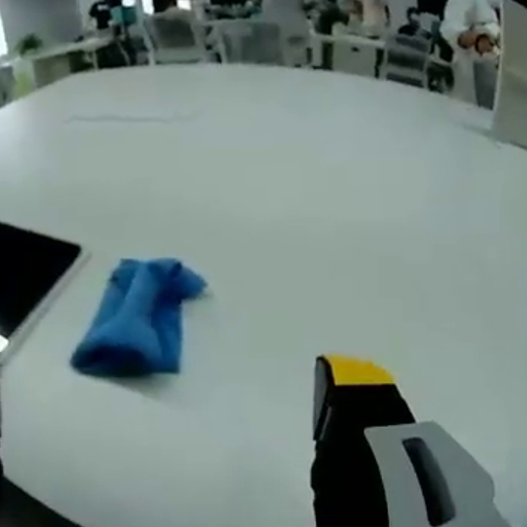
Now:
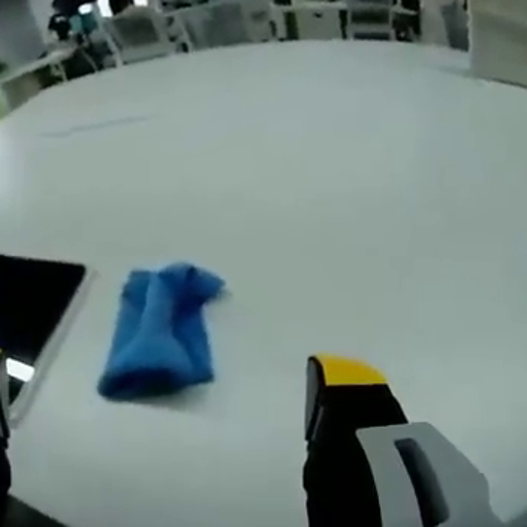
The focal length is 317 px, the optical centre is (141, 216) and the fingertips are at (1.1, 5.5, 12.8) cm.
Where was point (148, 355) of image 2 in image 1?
[124, 335]
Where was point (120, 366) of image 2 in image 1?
[96, 340]
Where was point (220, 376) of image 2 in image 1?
[188, 370]
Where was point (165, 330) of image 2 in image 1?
[144, 316]
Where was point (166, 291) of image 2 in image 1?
[151, 281]
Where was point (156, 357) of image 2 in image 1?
[131, 338]
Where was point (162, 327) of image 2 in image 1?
[142, 312]
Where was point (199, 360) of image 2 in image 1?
[170, 351]
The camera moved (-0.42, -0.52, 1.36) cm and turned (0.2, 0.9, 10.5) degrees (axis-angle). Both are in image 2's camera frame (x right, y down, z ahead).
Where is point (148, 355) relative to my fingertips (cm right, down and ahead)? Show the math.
In image 1: (124, 335)
Lens distortion: too large to triangulate
Estimated depth ≈ 16.5 cm
Right of the camera ≈ 0.4 cm
Down from the camera ≈ 7.8 cm
From the fingertips = (right, down, depth) − fingertips = (0.4, 7.8, 16.5) − (1.1, 5.5, 12.8) = (-0.7, 2.3, 3.7) cm
Between the fingers? no
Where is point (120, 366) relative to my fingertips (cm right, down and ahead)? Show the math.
In image 1: (96, 340)
Lens distortion: too large to triangulate
Estimated depth ≈ 16.8 cm
Right of the camera ≈ -1.2 cm
Down from the camera ≈ 8.7 cm
From the fingertips = (right, down, depth) − fingertips = (-1.2, 8.7, 16.8) − (1.1, 5.5, 12.8) = (-2.3, 3.2, 4.0) cm
Between the fingers? no
